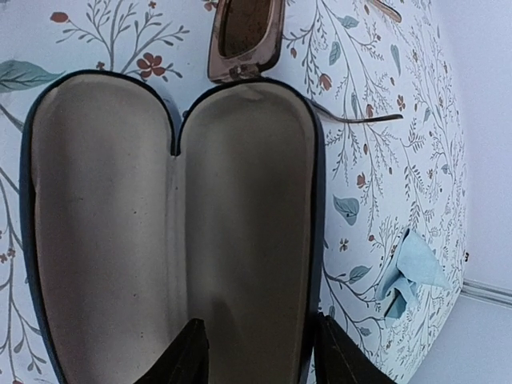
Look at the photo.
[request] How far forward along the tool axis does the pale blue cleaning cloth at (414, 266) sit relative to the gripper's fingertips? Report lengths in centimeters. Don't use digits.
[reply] Twelve centimetres
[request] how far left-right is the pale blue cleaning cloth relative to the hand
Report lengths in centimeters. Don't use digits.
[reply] Right: sixteen centimetres
